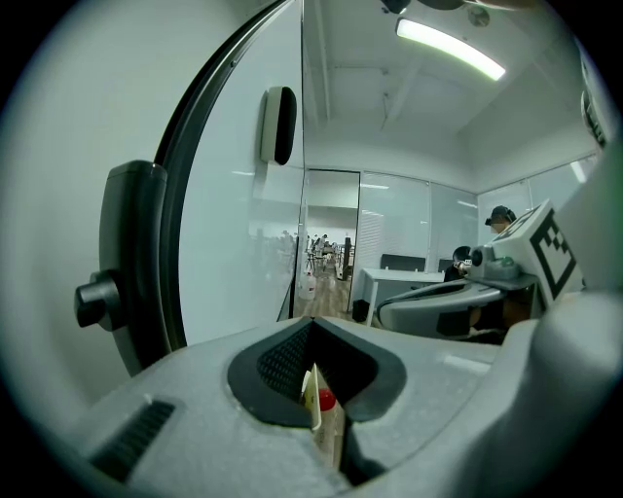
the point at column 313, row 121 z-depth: 2.17 metres.
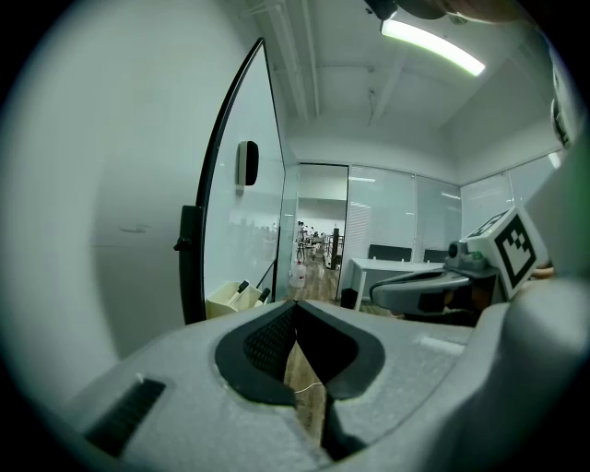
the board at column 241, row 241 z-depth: 0.40 metres.
